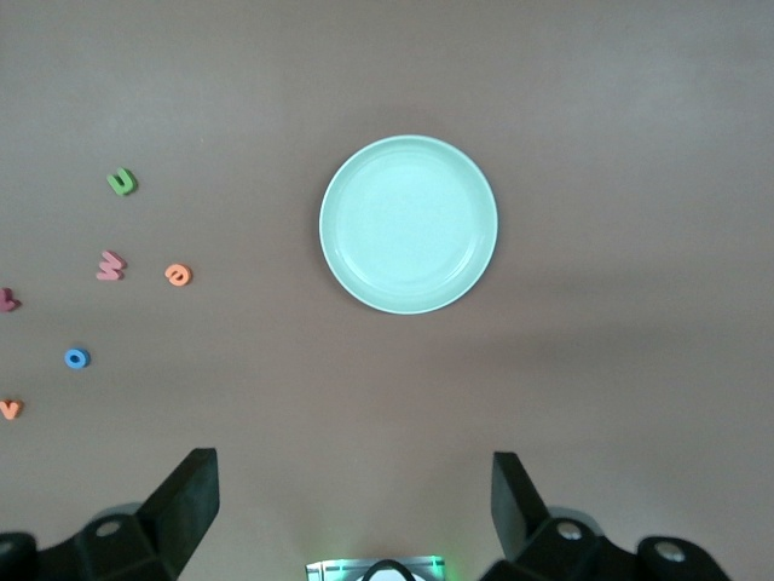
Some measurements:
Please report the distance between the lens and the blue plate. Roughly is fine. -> 53 centimetres.
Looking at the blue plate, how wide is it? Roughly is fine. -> 20 centimetres.
